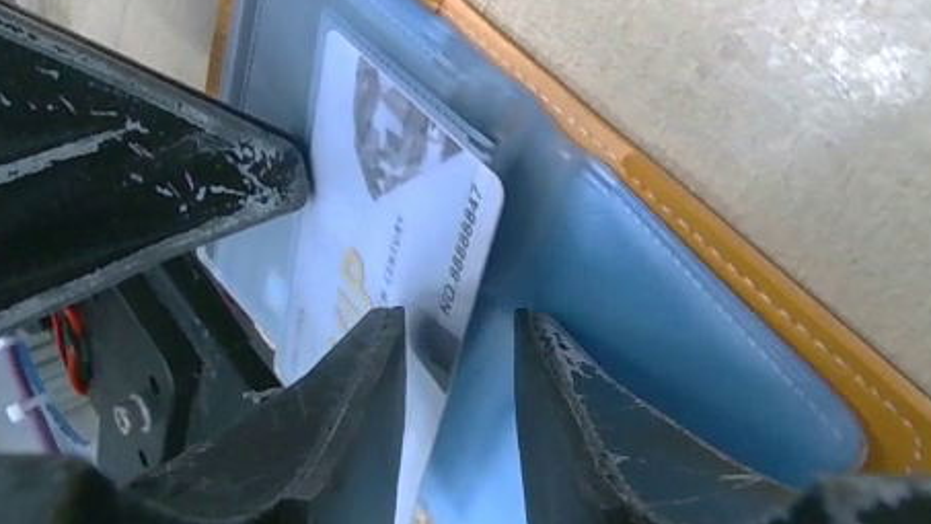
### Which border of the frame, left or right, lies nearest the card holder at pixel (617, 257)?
right

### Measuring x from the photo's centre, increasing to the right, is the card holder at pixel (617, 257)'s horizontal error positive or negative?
positive

